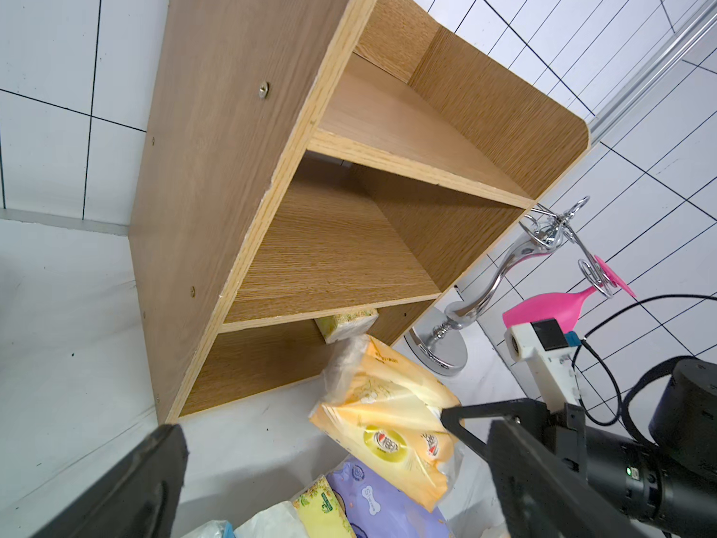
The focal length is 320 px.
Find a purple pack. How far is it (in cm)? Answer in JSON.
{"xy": [383, 515], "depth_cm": 31.3}
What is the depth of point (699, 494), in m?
0.203
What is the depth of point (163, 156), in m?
0.309
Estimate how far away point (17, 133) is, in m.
0.356
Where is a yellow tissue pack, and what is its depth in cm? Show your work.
Position in the image: (377, 411)
Opposite edges: (361, 461), (428, 370)
Apparent size = sqrt((428 - 361)^2 + (461 - 370)^2) = 113 px
Real size: about 9.3 cm
Depth = focal length * real size / apparent size = 320 * 9.3 / 113 = 26.3 cm
